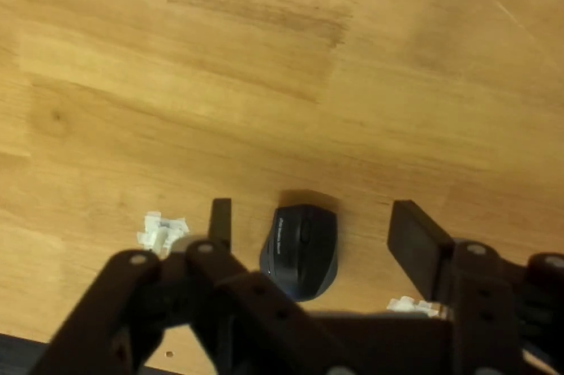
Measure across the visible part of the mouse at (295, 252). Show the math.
Real size ≈ 6.7 cm
Edge pixels: (261, 252), (337, 253)
Apparent size = √((337 - 261)² + (253 - 252)²) = 76 px
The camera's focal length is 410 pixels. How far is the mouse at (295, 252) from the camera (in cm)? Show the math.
Depth = focal length × real size / apparent size = 410 × 6.7 / 76 = 36.1 cm
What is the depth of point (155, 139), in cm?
35.5
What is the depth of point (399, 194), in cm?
36.0
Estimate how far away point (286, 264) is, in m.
0.354
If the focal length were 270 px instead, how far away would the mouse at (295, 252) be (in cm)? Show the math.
Depth = focal length × real size / apparent size = 270 × 6.7 / 76 = 23.8 cm
